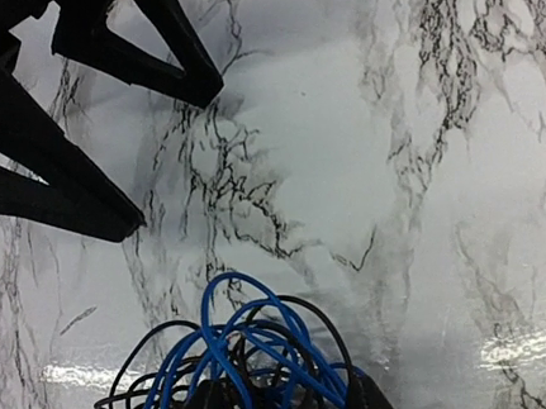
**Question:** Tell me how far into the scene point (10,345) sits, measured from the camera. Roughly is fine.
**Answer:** Approx. 205mm.

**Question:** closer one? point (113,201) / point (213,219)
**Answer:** Point (113,201).

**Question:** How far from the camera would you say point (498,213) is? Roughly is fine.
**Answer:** Approx. 135mm.

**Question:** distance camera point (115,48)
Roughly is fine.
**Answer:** Approx. 161mm.

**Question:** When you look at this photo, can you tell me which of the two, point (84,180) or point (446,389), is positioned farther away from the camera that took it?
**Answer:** Point (446,389).

